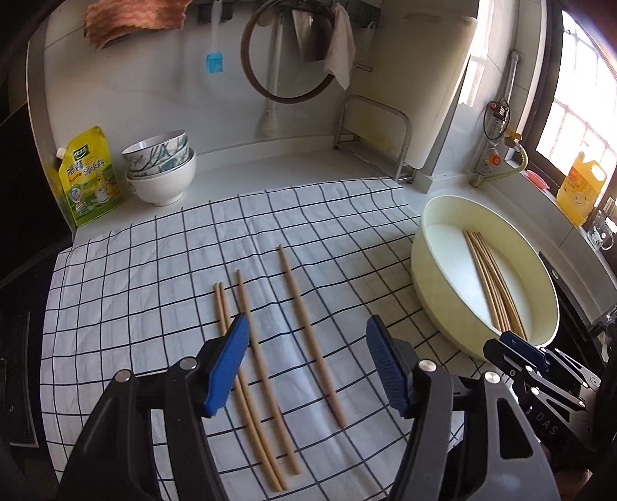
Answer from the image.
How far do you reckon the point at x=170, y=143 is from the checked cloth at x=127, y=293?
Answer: Just about 222 millimetres.
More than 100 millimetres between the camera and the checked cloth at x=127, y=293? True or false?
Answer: True.
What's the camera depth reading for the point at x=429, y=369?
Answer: 67 millimetres from the camera.
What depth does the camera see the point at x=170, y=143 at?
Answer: Looks like 278 millimetres.
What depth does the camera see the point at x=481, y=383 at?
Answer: I'd say 58 millimetres.
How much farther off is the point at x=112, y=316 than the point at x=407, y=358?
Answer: Roughly 135 millimetres.
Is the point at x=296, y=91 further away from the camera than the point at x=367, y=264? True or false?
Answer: True.
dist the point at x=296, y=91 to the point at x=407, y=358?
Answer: They're about 539 millimetres apart.
